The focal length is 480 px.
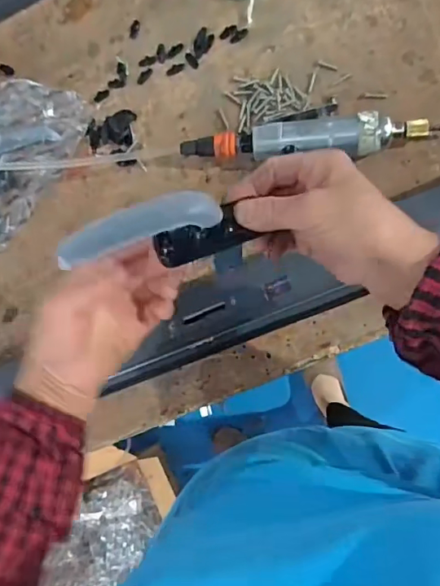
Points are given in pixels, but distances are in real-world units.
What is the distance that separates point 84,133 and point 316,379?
0.904 meters

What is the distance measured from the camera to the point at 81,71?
0.628m

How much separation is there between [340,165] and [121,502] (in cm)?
103.7

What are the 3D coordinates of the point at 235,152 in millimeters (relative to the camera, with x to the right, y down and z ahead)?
(17, -153, 557)

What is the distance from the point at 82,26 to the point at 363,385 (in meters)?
0.976

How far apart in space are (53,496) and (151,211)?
0.225 metres

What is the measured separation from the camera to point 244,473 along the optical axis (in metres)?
0.382

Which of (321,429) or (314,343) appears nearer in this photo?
(321,429)

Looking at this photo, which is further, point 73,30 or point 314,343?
point 73,30

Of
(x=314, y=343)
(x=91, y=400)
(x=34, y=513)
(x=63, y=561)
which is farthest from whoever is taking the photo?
(x=63, y=561)

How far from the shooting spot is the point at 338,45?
0.583m

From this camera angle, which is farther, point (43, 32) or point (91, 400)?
point (43, 32)

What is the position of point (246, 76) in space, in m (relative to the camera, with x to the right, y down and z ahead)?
(0.029, -0.245, 0.591)

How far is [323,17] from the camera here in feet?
1.933

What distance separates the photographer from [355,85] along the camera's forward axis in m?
0.570

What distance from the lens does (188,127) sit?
600mm

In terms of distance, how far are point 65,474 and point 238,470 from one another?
14.3cm

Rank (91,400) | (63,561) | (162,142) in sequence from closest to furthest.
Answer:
(91,400), (162,142), (63,561)

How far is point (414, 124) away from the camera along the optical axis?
1.731 ft

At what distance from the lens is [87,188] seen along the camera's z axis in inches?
24.04

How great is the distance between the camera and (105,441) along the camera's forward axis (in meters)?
0.554

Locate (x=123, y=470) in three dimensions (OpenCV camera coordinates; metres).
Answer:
(-0.254, 0.465, 1.199)

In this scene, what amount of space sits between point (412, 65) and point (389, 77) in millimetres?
26
